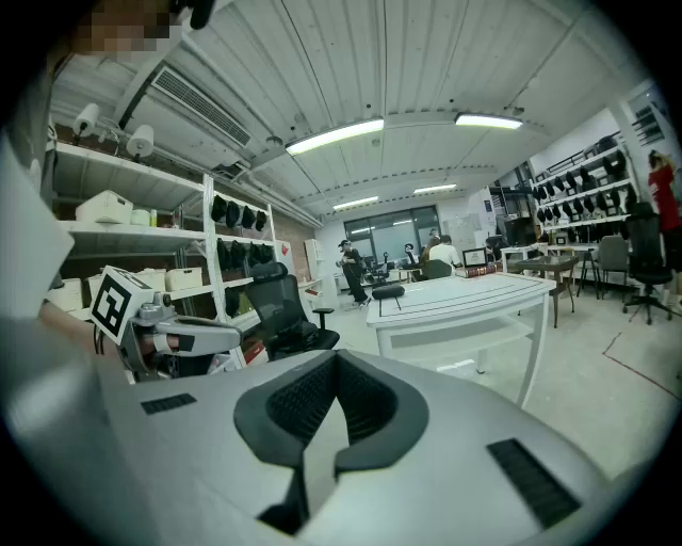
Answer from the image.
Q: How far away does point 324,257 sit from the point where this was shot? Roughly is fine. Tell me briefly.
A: Approximately 5.3 metres.
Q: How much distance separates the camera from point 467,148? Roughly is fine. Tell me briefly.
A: About 2.4 metres.
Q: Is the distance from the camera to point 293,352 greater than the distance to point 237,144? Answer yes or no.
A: no
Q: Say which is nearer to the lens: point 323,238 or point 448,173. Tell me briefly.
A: Should be point 448,173.
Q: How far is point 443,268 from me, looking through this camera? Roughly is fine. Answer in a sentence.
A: It's about 2.3 metres away.
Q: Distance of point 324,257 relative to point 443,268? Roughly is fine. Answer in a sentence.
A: It's about 3.7 metres.
